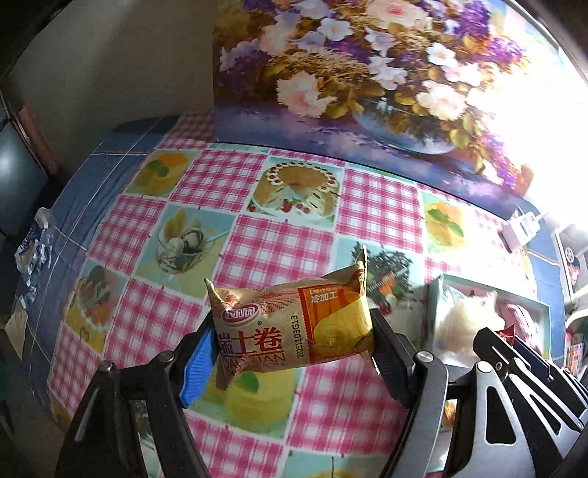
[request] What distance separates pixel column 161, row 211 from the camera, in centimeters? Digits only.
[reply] 29.3
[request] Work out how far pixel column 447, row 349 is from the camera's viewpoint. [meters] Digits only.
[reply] 0.172
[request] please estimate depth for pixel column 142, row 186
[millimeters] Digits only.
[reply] 319
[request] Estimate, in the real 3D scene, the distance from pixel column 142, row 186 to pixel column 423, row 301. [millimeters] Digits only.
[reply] 465
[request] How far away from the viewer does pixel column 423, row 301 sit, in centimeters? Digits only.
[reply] 23.7
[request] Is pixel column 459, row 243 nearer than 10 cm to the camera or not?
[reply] No
